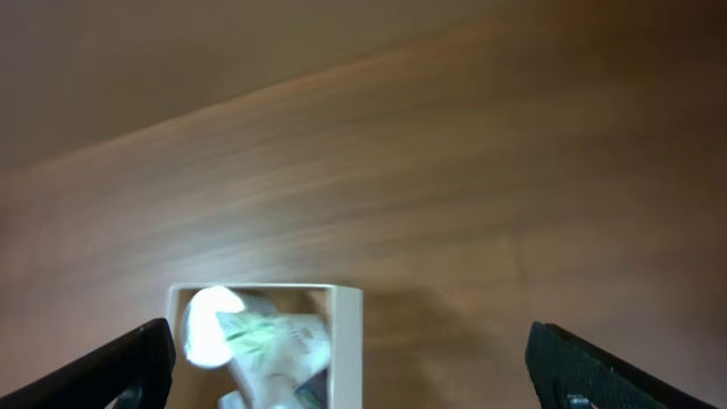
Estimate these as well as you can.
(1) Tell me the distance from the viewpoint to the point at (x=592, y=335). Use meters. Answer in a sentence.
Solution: It's about 0.365m away.
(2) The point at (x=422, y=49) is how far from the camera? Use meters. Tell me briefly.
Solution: 0.502m or so.
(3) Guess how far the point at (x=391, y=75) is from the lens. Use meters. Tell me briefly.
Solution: Close to 0.505m.
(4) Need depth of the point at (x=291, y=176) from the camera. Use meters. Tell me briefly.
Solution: Depth: 0.506m.
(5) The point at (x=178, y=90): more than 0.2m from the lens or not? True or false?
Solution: True.
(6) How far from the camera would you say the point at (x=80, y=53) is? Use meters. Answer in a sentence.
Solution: It's roughly 0.452m from the lens.
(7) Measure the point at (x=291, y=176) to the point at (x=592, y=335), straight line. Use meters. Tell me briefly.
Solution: Straight line: 0.394m.
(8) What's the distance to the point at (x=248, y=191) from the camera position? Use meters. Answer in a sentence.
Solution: The point at (x=248, y=191) sits about 0.518m away.
